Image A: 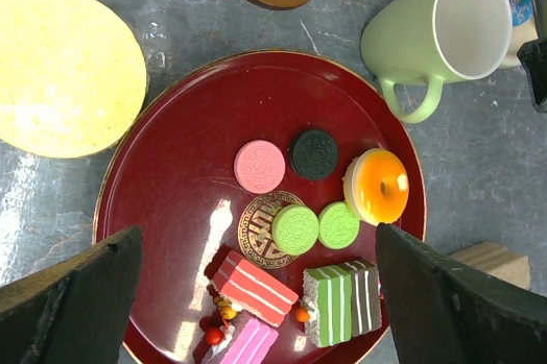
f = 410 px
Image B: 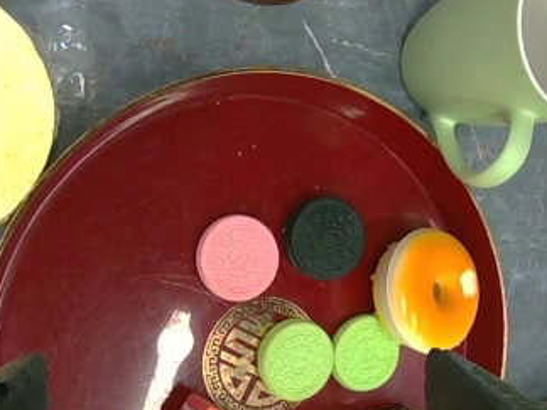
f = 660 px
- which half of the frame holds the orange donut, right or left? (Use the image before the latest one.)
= right
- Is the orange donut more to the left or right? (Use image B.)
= right
